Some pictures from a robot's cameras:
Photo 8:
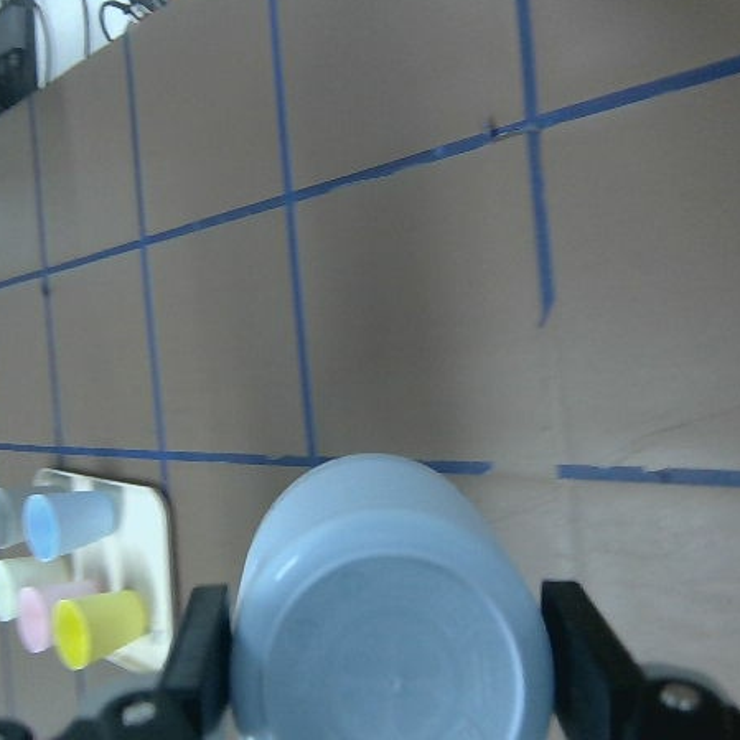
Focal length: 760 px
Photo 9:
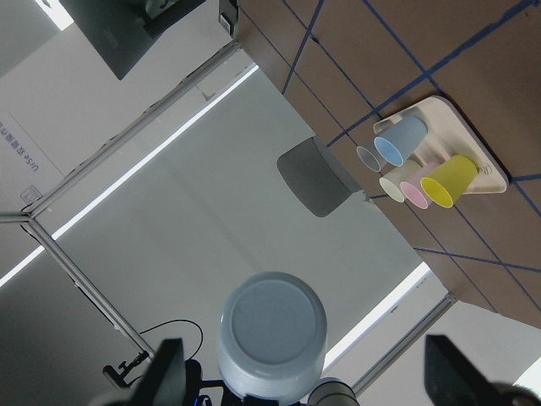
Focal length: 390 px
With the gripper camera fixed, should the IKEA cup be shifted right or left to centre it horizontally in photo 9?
left
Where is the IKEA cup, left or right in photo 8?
left
